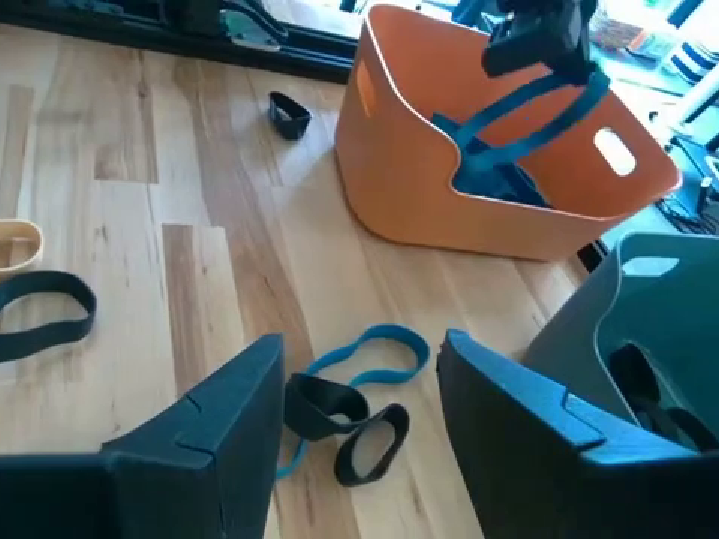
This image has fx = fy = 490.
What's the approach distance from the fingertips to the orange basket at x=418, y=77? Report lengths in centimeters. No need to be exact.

Roughly 41 cm.

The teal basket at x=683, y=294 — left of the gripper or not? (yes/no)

No.

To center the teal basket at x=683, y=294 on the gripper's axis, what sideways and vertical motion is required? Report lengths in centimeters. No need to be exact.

Right by 28 cm; down by 10 cm.

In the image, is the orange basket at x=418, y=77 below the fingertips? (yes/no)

No.

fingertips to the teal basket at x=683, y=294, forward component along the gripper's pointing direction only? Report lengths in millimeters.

Roughly 259 mm.

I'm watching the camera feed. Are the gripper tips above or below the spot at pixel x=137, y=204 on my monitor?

Below.

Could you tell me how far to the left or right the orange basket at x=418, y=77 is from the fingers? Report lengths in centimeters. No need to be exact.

Right by 8 cm.

